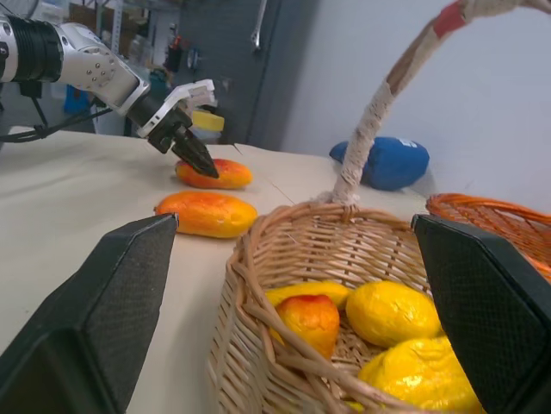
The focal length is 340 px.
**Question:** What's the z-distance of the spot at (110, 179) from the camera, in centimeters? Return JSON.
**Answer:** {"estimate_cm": 44.6}

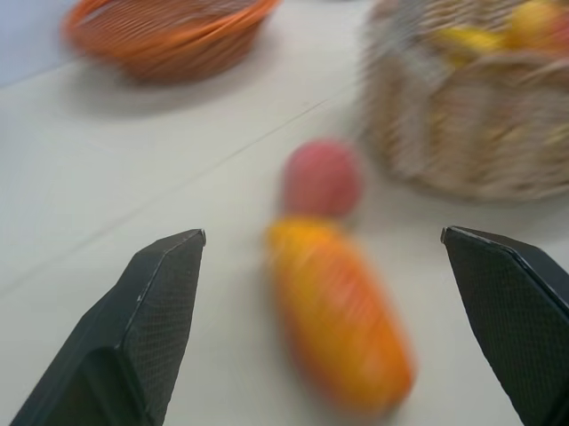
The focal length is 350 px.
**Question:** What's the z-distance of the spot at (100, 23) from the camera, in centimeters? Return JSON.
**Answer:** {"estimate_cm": 41.8}

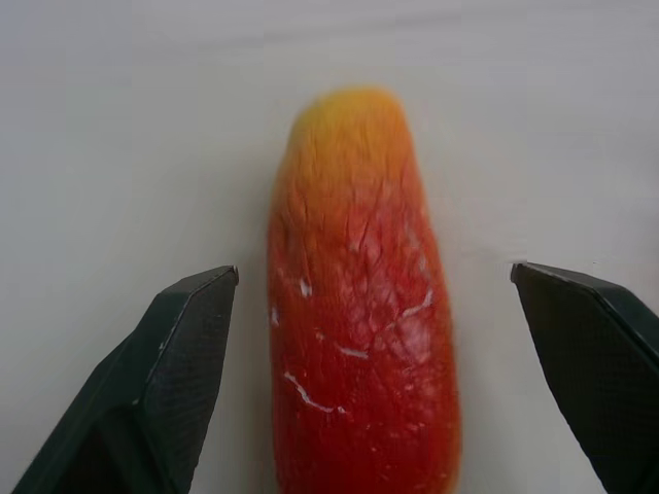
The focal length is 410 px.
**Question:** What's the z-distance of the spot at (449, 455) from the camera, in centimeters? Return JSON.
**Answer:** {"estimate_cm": 7.8}

